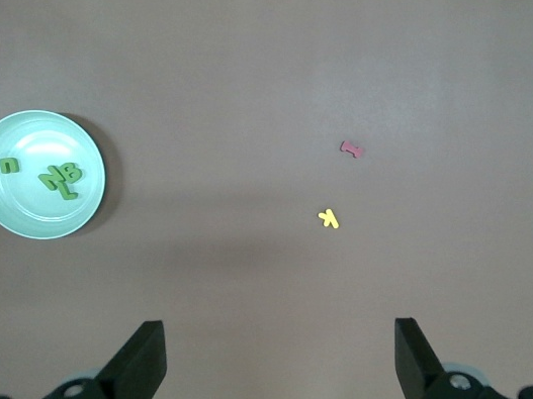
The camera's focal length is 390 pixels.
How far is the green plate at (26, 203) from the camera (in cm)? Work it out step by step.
True size ≈ 18.6 cm
Opposite edges: (42, 111), (42, 238)
Size in the image = 238 − 111 = 127 px
Distance = focal length × true size / size in the image = 390 × 18.6 / 127 = 57.1 cm
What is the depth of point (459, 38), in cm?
56.5
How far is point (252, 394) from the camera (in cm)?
63.0
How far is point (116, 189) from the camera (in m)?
0.589
